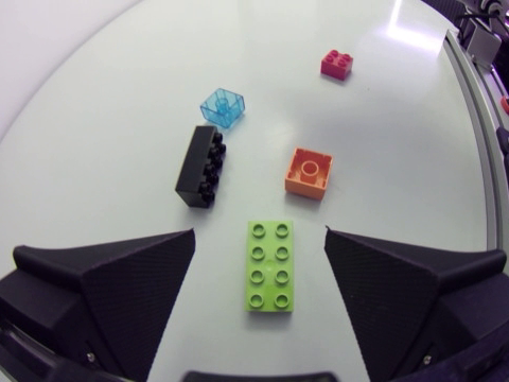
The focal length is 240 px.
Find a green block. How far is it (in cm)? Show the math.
Position in the image: (270, 233)
Opposite edges: (246, 266), (292, 266)
Size in pixels = 292 − 246 = 46 px
Actual size ≈ 3.0 cm
Distance from the camera = focal length × actual size ÷ size in pixels = 240 × 3.0 ÷ 46 = 15.7 cm
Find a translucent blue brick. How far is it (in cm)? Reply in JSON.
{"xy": [223, 106], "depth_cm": 23.2}
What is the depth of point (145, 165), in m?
0.23
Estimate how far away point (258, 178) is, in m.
0.20
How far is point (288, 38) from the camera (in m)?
0.32
